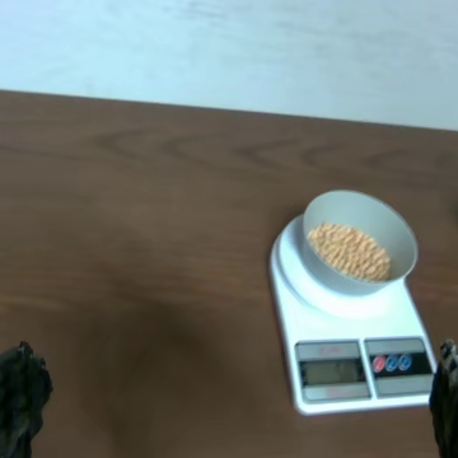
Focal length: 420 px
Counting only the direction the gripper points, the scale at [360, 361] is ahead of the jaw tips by 9 inches.
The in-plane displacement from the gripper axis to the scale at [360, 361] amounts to 4 inches right and 9 inches down.
